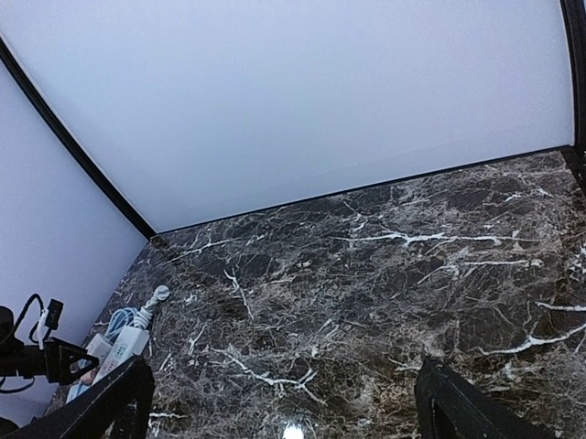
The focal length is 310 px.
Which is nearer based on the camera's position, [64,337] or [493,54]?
[493,54]

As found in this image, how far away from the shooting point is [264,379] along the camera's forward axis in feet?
1.258

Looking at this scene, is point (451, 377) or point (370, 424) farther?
point (370, 424)

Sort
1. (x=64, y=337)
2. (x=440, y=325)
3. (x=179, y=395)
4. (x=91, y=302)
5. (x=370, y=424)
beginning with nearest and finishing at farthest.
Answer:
(x=370, y=424) < (x=440, y=325) < (x=179, y=395) < (x=64, y=337) < (x=91, y=302)

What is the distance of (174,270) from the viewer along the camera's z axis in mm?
730

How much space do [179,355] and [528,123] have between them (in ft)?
2.382

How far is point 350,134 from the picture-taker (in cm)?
54.7

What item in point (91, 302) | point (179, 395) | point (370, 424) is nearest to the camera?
point (370, 424)

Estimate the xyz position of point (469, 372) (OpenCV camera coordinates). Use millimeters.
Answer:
(190, 156, 258)

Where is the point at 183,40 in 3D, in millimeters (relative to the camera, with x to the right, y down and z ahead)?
(-190, -338, 504)

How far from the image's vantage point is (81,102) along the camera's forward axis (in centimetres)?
69.6

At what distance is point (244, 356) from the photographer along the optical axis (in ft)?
1.412

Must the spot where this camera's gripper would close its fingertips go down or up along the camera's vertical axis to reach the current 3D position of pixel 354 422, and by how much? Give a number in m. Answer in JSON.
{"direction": "down", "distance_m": 0.164}

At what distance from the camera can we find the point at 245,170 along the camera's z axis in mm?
692

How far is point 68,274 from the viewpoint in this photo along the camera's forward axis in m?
0.770

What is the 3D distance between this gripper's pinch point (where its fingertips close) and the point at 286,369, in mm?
320

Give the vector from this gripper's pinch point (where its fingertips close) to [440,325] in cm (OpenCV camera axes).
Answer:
(17.8, 6.8, 22.2)

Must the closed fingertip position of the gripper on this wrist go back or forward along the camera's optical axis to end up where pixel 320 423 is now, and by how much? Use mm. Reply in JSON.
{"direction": "forward", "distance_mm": 207}

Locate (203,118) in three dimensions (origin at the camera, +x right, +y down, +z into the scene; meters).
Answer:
(-0.170, -0.215, 0.625)

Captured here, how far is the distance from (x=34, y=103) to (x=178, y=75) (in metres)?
0.579

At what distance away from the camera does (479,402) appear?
6.1 centimetres

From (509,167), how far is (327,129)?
0.330 meters

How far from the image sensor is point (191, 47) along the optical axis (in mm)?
510

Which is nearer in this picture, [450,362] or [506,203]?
[450,362]

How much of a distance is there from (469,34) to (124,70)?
677 millimetres

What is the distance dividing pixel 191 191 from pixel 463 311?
2.269ft

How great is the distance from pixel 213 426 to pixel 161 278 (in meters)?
0.454
